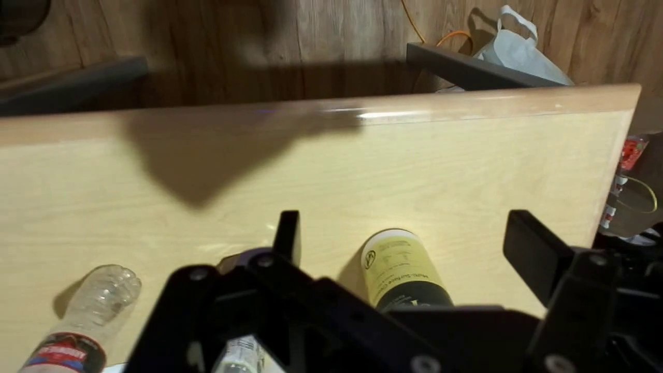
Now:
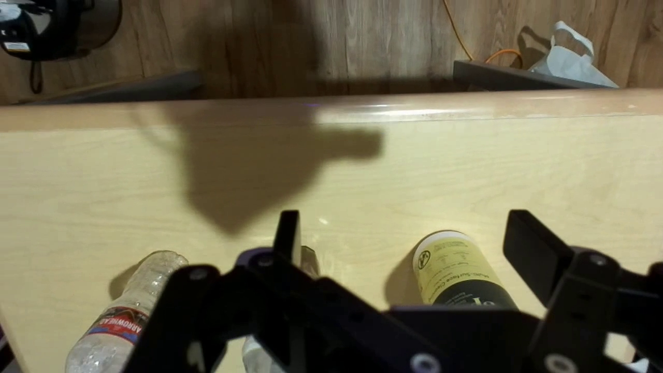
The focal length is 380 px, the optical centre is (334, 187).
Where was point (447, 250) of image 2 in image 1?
[391, 250]
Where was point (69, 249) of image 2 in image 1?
[4, 269]
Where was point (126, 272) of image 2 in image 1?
[69, 289]
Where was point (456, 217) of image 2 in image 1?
[400, 216]
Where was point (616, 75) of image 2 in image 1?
[559, 56]
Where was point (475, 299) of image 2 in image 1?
[413, 302]
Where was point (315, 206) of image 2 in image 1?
[263, 212]
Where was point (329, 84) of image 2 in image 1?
[282, 69]
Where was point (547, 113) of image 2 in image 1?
[481, 114]
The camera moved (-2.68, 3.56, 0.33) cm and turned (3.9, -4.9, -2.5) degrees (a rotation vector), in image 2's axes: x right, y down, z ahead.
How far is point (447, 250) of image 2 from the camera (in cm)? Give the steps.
Match in image 1: (391, 250)
Lens distortion: small
With the camera's turn undone = (391, 250) rotated by (-3.9, 4.9, 2.5) degrees = (422, 281)
Shift in y = 281 - 250 = 31 px
Pixels from centre = 281 - 187 = 94 px
Depth = (focal length * move down - pixels from centre * move ahead) / shift = (380 * 3.56 - 94 * 0.33) / 31 = (1352.8 - 31.02) / 31 = 1321.78 / 31 = 42.6 cm
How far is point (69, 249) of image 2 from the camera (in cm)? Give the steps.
Match in image 1: (4, 269)
Lens distortion: small
With the camera's turn undone = (4, 269) rotated by (-3.9, 4.9, 2.5) degrees = (49, 277)
Shift in y = 277 - 249 = 28 px
Pixels from centre = 277 - 187 = 90 px
Depth = (focal length * move down - pixels from centre * move ahead) / shift = (380 * 3.56 - 90 * 0.33) / 28 = (1352.8 - 29.7) / 28 = 1323.1 / 28 = 47.3 cm
